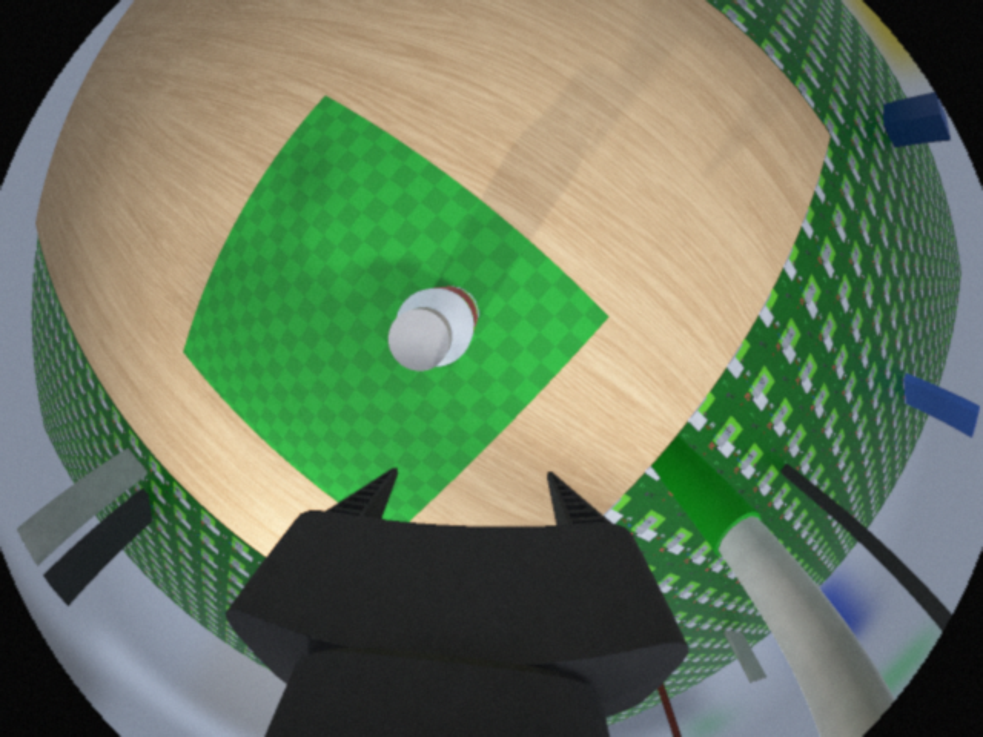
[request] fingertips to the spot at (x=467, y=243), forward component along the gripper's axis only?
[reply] Roughly 13.5 centimeters.
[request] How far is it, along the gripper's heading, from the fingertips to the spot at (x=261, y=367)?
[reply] Roughly 13.7 centimeters.
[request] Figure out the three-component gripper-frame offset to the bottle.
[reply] 1.9 centimeters left, 7.4 centimeters up and 0.5 centimeters forward.
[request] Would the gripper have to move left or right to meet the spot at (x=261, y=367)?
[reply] Left.
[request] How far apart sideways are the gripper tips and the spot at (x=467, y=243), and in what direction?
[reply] 1.1 centimeters left.
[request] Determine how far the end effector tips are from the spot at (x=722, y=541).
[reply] Roughly 43.0 centimeters.
